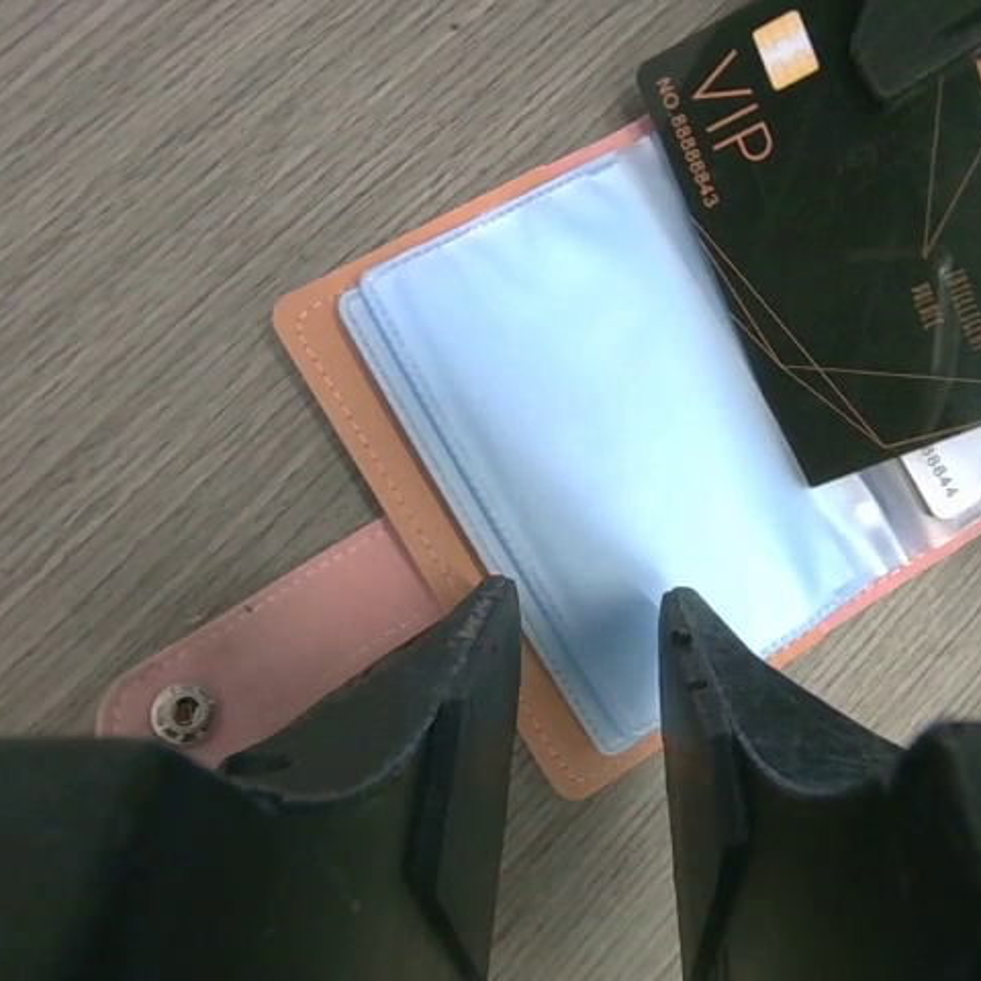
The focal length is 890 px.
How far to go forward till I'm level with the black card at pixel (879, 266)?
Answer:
around 4.9 centimetres
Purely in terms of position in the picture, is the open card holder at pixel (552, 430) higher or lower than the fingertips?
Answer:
higher
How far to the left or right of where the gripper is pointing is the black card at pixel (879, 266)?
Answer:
right 5.2 centimetres
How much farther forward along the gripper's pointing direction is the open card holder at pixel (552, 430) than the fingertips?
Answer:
around 3.1 centimetres
